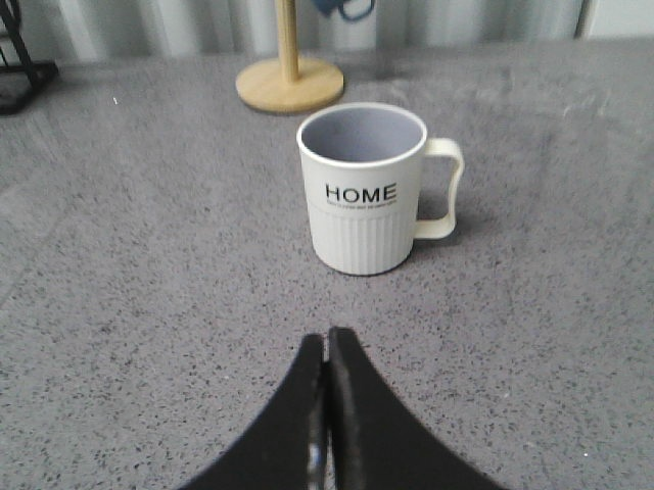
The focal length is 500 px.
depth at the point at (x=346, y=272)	35.5 cm
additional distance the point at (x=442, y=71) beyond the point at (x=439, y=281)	26.3 cm
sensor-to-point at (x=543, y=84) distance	56.9 cm
